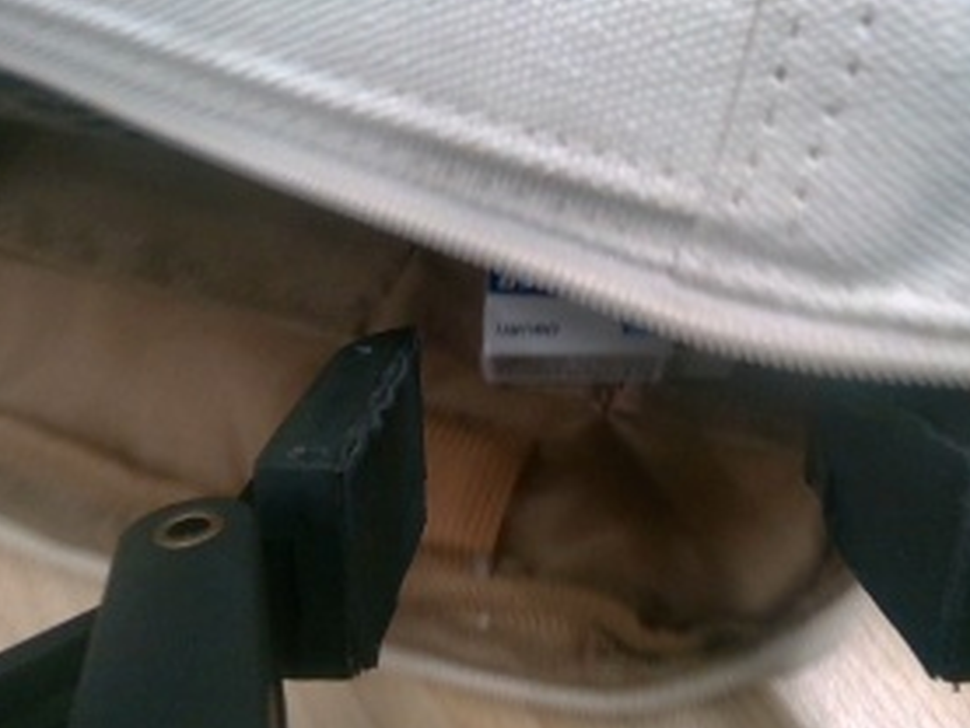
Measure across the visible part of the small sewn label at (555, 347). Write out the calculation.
Physical size ≈ 3.1 cm
Edge pixels: (484, 323), (653, 380)
Apparent size = √((653 - 484)² + (380 - 323)²) = 178 px
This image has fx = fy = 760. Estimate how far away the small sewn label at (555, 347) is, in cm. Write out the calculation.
Distance = focal length × physical size / apparent size = 760 × 3.1 / 178 = 13.2 cm
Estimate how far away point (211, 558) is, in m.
0.061
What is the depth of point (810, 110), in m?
0.065
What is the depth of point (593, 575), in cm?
12.0
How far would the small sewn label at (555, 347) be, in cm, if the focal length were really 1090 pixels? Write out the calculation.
Distance = focal length × physical size / apparent size = 1090 × 3.1 / 178 = 19.0 cm
